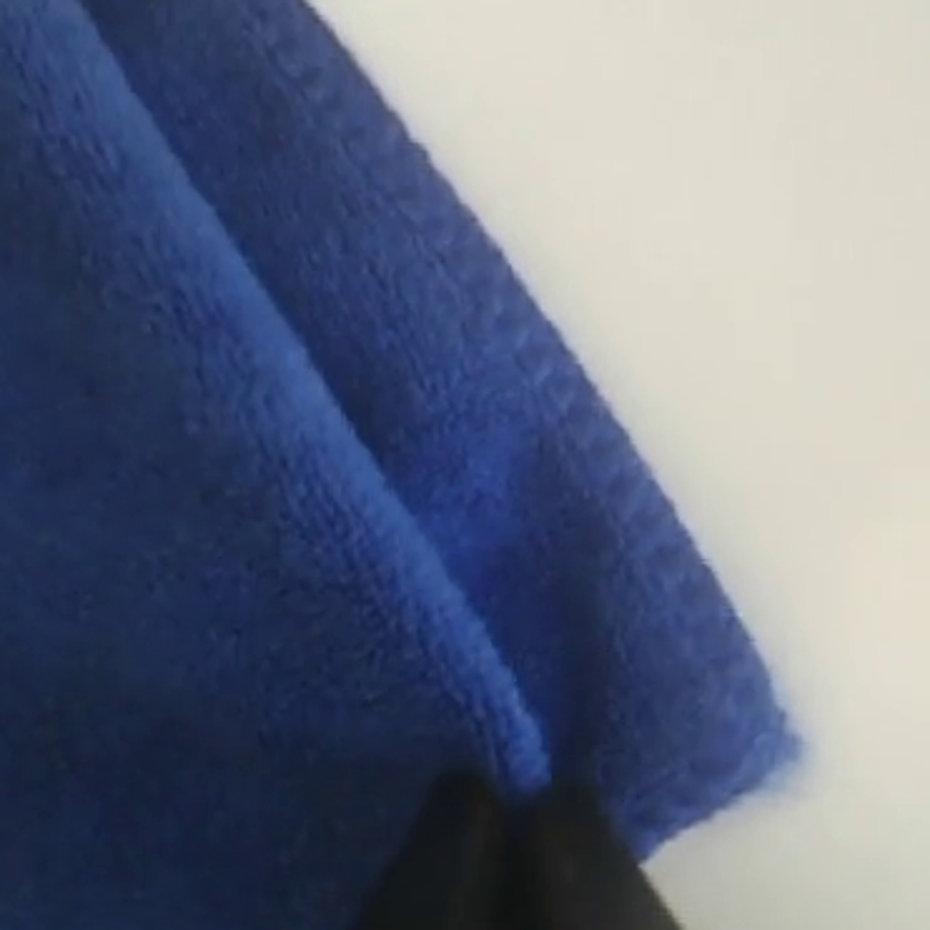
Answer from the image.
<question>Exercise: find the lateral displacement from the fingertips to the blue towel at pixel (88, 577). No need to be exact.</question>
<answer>The TCP must translate sideways to align with the blue towel at pixel (88, 577), by 4cm to the left.</answer>
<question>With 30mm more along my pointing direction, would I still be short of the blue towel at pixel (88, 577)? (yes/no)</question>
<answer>no</answer>
